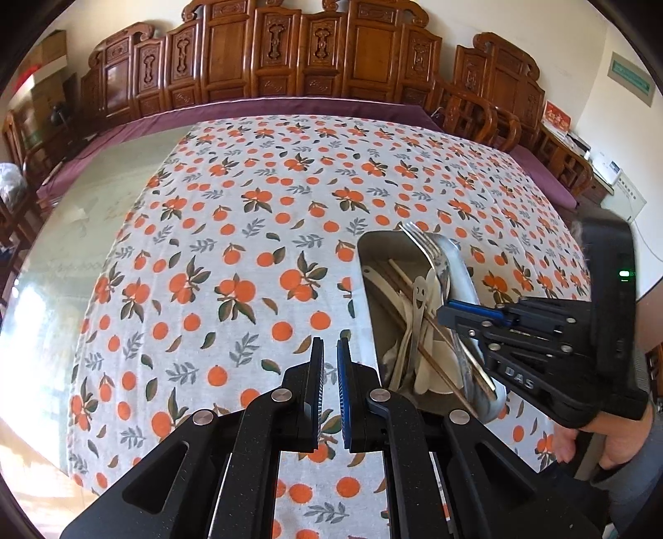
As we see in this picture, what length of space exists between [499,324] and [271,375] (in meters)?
0.200

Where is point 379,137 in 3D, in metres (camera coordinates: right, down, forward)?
(0.114, -0.339, 0.520)

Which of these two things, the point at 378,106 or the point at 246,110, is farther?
the point at 378,106

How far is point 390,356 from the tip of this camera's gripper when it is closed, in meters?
0.130

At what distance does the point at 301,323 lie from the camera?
0.258m

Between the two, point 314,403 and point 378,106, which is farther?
point 378,106

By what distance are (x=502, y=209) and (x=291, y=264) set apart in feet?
1.443

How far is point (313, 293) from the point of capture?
278 millimetres

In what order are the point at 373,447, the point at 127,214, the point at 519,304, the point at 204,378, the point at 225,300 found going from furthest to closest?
the point at 127,214 → the point at 225,300 → the point at 204,378 → the point at 519,304 → the point at 373,447

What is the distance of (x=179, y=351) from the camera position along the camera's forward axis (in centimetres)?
22.4

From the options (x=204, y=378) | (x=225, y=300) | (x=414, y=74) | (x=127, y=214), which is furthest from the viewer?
(x=414, y=74)

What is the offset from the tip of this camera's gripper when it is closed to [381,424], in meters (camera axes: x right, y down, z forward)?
(0.016, 0.010, -0.060)

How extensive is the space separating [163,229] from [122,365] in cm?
20.3

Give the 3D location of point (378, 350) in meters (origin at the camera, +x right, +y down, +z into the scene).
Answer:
(0.047, 0.069, 0.247)

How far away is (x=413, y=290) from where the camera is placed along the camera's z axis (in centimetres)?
27.4

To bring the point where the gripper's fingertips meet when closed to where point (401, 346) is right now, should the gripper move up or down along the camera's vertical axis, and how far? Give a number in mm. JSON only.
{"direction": "down", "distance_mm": 28}

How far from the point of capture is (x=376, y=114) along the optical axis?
2.925 ft

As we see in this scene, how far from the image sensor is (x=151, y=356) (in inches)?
8.47

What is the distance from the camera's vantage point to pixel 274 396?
7.8 centimetres

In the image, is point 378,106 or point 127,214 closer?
point 127,214

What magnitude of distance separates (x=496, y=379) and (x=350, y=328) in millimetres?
160

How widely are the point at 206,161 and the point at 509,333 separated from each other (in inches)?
20.60

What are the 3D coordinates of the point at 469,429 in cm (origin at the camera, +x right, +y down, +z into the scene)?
(4.2, 4.4, 5.9)

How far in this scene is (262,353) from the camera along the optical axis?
0.236 meters

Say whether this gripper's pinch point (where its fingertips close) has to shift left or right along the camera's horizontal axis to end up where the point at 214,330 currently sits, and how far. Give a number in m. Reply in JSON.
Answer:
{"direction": "left", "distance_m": 0.120}

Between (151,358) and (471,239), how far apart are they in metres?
0.463

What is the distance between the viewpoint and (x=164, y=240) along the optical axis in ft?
0.982
